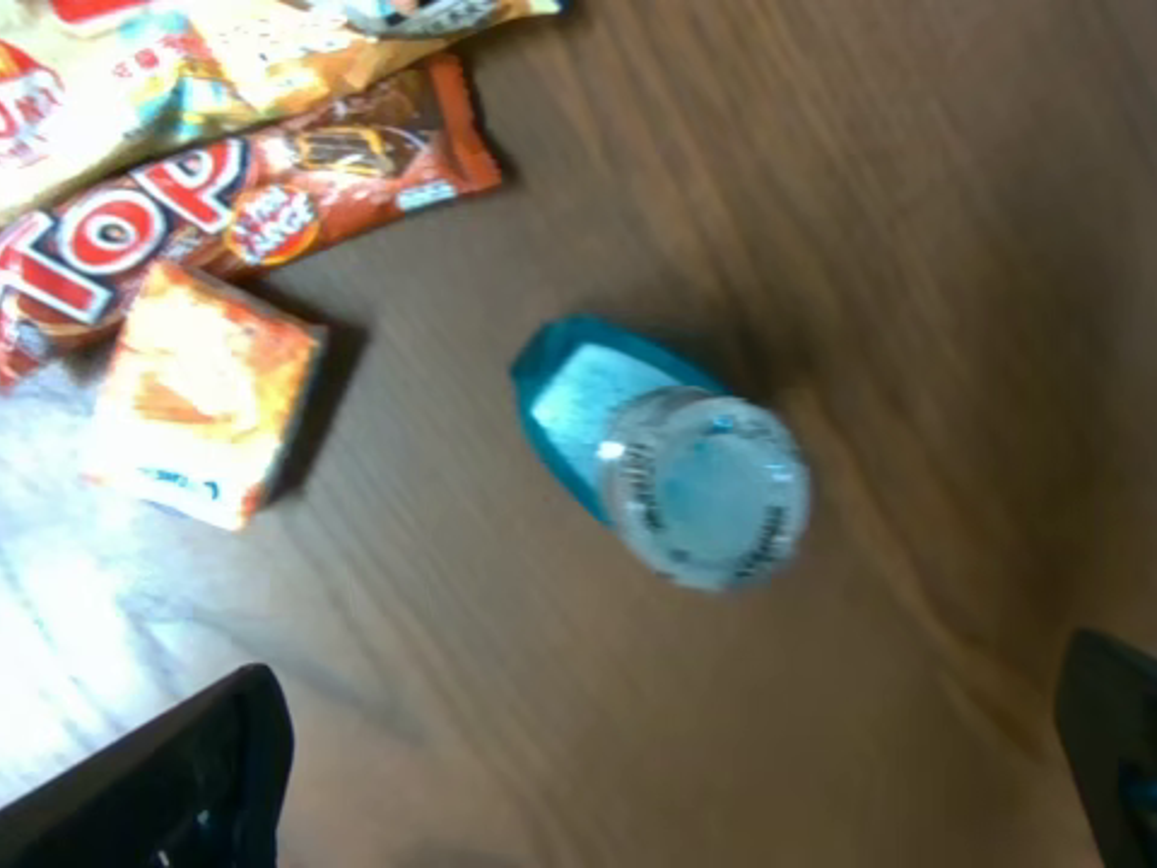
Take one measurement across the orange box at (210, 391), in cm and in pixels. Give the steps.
Actual size ≈ 7.4 cm
Opposite edges: (167, 505), (248, 291)
Size in the image = √((248 − 167)² + (505 − 291)²) = 229 px
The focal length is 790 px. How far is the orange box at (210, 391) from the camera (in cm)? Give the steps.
Depth = focal length × actual size / size in the image = 790 × 7.4 / 229 = 25.5 cm
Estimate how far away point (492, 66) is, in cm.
27.9
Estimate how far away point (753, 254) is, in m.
0.302
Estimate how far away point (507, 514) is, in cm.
29.6
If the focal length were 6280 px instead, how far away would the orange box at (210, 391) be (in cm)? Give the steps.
Depth = focal length × actual size / size in the image = 6280 × 7.4 / 229 = 202.9 cm
